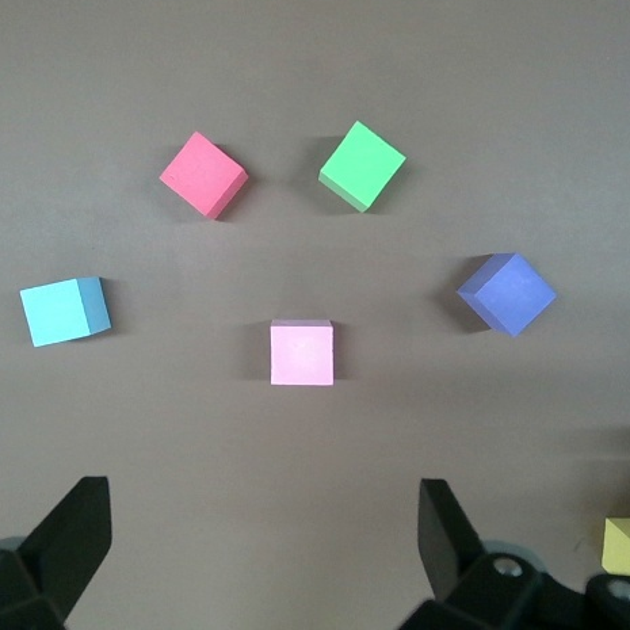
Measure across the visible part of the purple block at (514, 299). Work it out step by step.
Real size ≈ 7.5 cm
Edges: (481, 267), (533, 318)
Size in pixels = √((533 − 481)² + (318 − 267)²) = 73 px
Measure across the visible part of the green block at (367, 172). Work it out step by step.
Real size ≈ 5.8 cm
Edges: (336, 149), (385, 185)
Size in pixels = √((385 − 336)² + (185 − 149)²) = 61 px
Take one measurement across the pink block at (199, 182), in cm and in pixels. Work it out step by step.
Real size ≈ 5.7 cm
Edges: (186, 199), (222, 153)
Size in pixels = √((222 − 186)² + (199 − 153)²) = 58 px
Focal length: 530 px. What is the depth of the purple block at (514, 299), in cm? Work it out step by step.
Distance from the camera = focal length × real size ÷ size in pixels = 530 × 7.5 ÷ 73 = 54.5 cm
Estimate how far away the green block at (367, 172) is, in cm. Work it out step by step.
Distance from the camera = focal length × real size ÷ size in pixels = 530 × 5.8 ÷ 61 = 50.4 cm
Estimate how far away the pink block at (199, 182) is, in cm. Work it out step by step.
Distance from the camera = focal length × real size ÷ size in pixels = 530 × 5.7 ÷ 58 = 52.1 cm
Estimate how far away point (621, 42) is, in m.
0.554
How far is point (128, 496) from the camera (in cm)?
60.7
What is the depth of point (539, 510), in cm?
60.7
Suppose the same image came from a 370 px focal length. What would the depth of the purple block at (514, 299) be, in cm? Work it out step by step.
Distance from the camera = focal length × real size ÷ size in pixels = 370 × 7.5 ÷ 73 = 38.0 cm
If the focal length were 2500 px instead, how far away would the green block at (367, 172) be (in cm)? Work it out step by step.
Distance from the camera = focal length × real size ÷ size in pixels = 2500 × 5.8 ÷ 61 = 237.7 cm
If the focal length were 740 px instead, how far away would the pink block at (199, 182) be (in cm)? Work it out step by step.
Distance from the camera = focal length × real size ÷ size in pixels = 740 × 5.7 ÷ 58 = 72.7 cm
